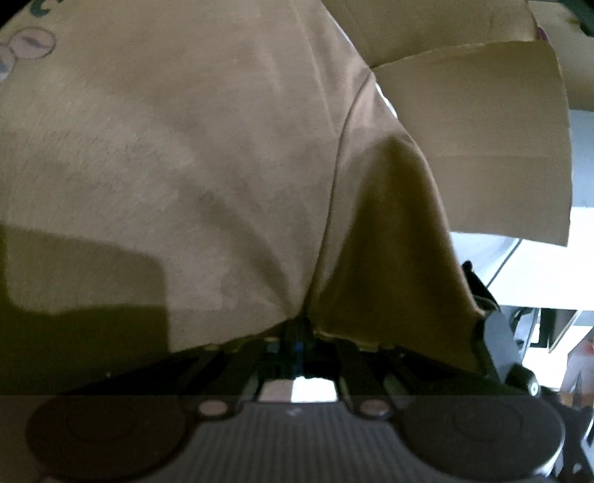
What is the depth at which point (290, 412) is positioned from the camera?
0.060 metres

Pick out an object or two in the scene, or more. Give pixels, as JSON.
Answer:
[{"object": "tan garment", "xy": [208, 156]}]

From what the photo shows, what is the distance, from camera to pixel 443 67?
7.51 inches

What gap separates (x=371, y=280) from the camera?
16.0cm

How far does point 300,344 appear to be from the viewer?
101mm

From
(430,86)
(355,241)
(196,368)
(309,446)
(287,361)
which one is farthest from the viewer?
(430,86)

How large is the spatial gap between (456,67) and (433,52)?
2.7 centimetres

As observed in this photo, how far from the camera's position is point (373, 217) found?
0.536ft

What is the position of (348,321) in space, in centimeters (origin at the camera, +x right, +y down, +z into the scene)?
(3.0, 4.0, 15.8)

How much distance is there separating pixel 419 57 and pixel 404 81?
0.107 ft

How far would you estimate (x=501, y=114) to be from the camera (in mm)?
187

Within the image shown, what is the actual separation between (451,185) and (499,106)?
118 millimetres

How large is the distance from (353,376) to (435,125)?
0.894 ft

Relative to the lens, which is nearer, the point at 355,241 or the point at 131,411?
the point at 131,411

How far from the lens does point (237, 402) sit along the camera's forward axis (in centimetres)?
6.1

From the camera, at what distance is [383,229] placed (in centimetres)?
16.3

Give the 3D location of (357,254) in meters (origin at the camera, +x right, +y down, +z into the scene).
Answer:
(0.035, 0.001, 0.162)

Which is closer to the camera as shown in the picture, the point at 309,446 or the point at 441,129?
the point at 309,446
